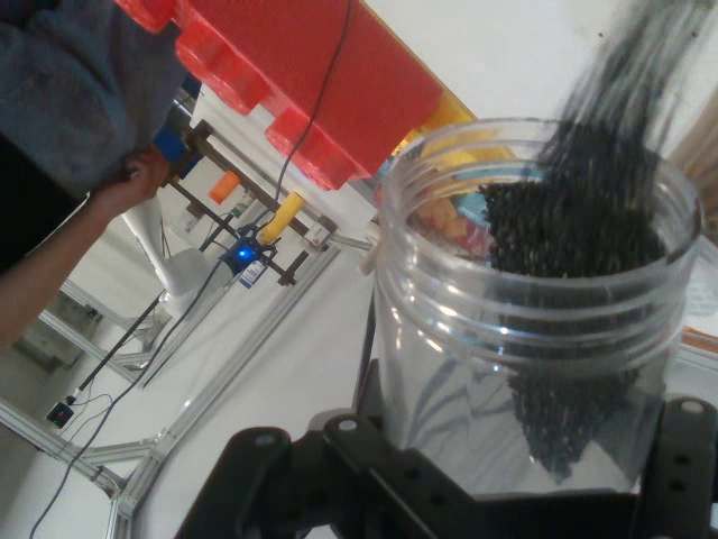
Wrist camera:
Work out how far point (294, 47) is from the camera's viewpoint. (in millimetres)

808 millimetres

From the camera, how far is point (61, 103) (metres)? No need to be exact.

0.90 metres

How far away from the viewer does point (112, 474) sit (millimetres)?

2584 millimetres

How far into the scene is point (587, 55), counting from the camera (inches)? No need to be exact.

17 inches

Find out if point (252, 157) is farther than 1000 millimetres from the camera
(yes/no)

Yes

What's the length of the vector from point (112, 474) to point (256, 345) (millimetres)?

726 millimetres

